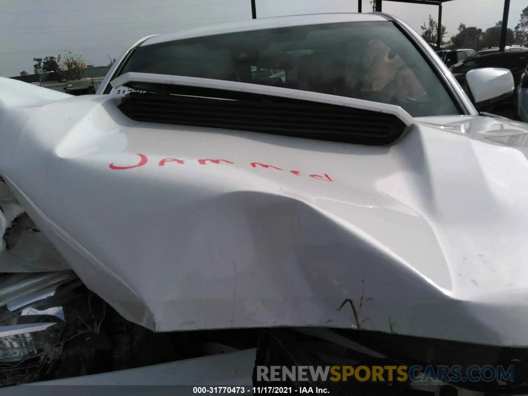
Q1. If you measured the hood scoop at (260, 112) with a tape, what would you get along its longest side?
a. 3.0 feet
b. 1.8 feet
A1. a

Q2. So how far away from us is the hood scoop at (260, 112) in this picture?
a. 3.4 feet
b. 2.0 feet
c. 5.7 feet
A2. c

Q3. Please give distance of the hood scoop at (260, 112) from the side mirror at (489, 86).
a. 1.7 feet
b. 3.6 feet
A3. b

